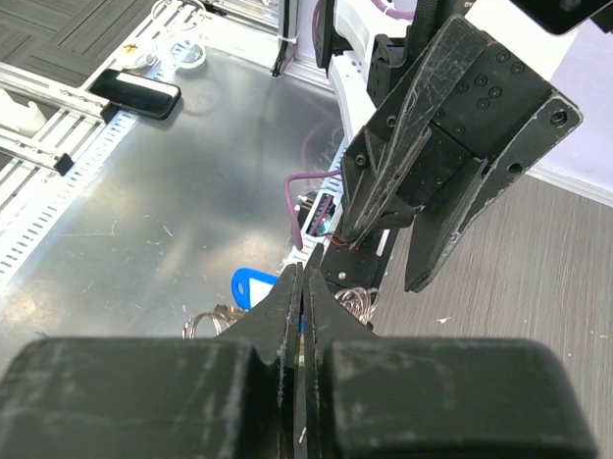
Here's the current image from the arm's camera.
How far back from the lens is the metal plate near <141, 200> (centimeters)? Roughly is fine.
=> 59
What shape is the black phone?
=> Flat rectangle with rounded corners
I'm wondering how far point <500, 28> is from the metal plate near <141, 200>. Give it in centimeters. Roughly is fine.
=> 53
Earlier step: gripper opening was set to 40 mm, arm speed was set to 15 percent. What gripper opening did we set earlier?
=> The gripper opening was set to 40 mm.
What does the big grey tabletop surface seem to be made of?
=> Smooth metal, by the look of it
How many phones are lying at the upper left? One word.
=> One
